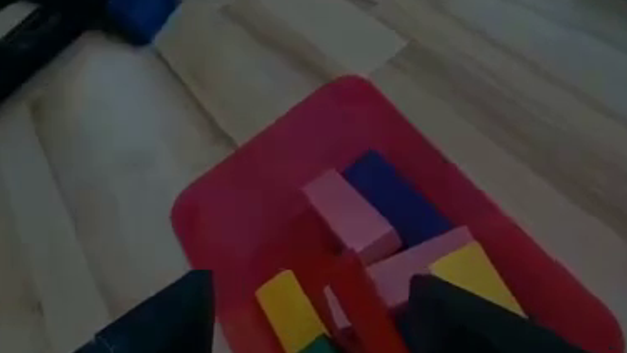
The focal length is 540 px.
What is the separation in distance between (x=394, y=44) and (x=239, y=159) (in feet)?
0.511

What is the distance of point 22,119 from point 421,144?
1.396 ft

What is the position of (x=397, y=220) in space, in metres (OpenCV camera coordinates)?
(0.043, 0.023, 0.286)

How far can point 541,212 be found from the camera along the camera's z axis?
0.934 ft

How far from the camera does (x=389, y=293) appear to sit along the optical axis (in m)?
0.255

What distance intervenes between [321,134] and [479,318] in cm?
22.5

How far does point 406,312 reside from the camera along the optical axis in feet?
0.827

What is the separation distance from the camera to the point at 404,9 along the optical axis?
0.398 m

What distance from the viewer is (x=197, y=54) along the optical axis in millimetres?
461

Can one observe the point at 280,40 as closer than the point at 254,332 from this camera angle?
No

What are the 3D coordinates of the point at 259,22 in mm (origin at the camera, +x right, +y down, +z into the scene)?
(-46, -128, 453)

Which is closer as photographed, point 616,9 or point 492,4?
point 616,9

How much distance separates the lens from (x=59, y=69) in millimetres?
538

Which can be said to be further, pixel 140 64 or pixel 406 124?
pixel 140 64

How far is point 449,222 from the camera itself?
0.279m

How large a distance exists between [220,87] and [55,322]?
213mm

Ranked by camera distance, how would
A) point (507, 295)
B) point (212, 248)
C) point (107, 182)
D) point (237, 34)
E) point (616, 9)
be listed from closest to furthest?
point (507, 295) → point (212, 248) → point (616, 9) → point (107, 182) → point (237, 34)

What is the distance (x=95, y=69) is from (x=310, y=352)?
1.246ft

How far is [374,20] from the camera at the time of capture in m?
0.403

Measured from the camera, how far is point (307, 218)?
32.1cm

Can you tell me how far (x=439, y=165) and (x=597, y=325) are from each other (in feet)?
0.300

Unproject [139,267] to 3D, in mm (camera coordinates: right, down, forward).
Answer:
(-120, 62, 361)

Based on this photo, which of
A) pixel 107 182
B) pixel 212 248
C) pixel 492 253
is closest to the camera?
pixel 492 253
